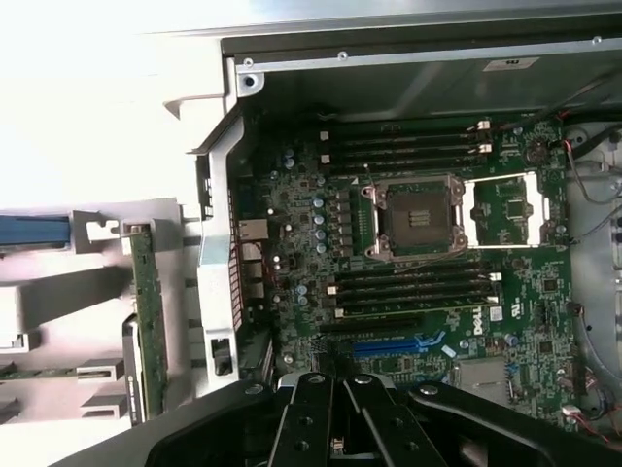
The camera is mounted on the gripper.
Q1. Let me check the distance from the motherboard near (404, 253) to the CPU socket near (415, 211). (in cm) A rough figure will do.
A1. Approx. 4 cm.

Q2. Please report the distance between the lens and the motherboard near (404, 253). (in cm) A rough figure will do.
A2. Approx. 35 cm.

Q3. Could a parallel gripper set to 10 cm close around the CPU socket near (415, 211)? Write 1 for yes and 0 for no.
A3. 1

